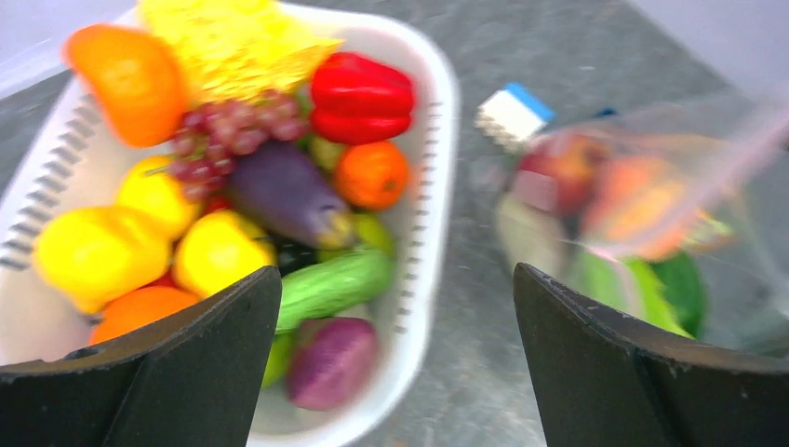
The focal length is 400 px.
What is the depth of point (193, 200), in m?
0.305
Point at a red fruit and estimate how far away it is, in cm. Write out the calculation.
Position in the image: (557, 169)
Edge pixels: (543, 210), (574, 135)
Size in the image = √((574 - 543)² + (210 - 135)²) = 81 px
Real size ≈ 6.7 cm
Distance from the camera = focal length × real size / size in the image = 400 × 6.7 / 81 = 33.1 cm
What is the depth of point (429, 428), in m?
0.368
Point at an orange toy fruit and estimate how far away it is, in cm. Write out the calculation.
Position in the image: (119, 58)
Edge pixels: (99, 101), (170, 52)
Size in the image = √((170 - 99)² + (101 - 52)²) = 86 px
Real size ≈ 5.8 cm
Distance from the camera = focal length × real size / size in the image = 400 × 5.8 / 86 = 27.0 cm
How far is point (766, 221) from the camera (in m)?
0.471
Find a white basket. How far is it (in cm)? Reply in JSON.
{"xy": [77, 162], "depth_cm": 29.7}
